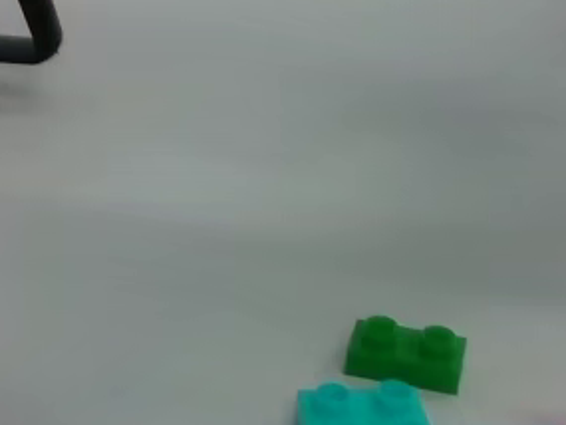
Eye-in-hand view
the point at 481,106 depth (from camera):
0.518 m.
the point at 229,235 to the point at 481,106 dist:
0.161 m.
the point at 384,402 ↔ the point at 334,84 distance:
0.250 m.
